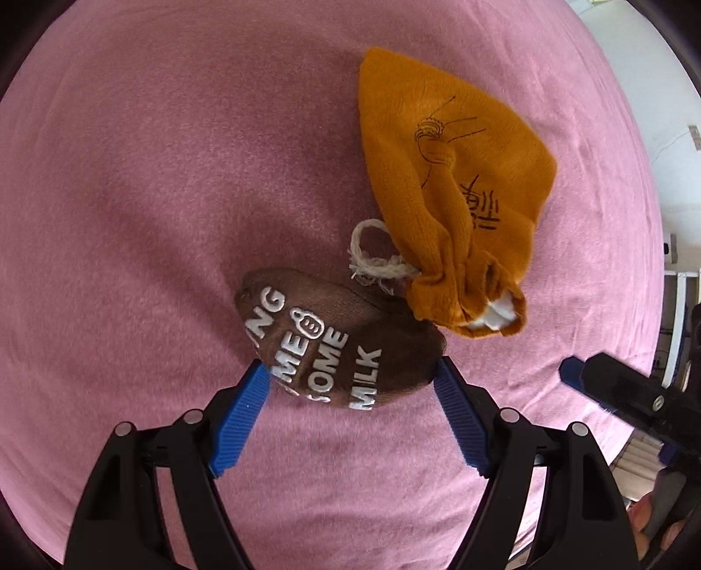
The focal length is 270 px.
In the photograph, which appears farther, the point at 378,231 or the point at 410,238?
the point at 378,231

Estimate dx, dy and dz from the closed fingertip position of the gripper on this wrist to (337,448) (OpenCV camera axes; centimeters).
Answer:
(-0.8, 5.2, 0.2)

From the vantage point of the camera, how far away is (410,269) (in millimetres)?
98

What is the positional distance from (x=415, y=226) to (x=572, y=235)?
19.4 cm

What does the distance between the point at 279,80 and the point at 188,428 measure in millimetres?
163

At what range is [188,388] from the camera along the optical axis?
0.11 m

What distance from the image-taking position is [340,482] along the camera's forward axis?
135mm

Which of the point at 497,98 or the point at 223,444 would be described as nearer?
the point at 223,444

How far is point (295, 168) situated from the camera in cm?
11.7

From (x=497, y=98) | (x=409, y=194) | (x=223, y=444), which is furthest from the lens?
(x=497, y=98)

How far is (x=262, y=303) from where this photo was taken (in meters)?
0.10

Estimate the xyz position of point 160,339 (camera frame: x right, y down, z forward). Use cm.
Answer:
(-9.4, 2.2, 10.6)

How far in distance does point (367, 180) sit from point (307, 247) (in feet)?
0.15

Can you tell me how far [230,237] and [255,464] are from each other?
0.12 m

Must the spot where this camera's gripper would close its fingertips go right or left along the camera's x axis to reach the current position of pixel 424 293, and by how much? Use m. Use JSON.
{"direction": "right", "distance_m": 0.025}

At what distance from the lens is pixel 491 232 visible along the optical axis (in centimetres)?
10.4

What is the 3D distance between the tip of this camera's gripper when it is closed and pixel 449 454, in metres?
0.10

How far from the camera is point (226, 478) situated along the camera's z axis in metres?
0.12

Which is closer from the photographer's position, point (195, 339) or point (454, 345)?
point (195, 339)

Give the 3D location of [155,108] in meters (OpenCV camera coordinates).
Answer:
(-0.107, -0.101, 0.091)

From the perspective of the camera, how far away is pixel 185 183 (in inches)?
4.07

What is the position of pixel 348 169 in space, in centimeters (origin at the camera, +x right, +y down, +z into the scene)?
(-0.2, -6.1, 12.2)

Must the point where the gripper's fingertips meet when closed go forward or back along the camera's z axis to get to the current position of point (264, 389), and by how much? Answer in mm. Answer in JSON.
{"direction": "back", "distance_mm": 25}

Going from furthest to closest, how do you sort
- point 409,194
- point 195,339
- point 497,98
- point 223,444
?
point 497,98, point 195,339, point 409,194, point 223,444

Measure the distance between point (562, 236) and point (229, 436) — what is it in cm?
25.2

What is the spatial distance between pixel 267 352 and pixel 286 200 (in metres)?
0.07

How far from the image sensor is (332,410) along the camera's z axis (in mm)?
130
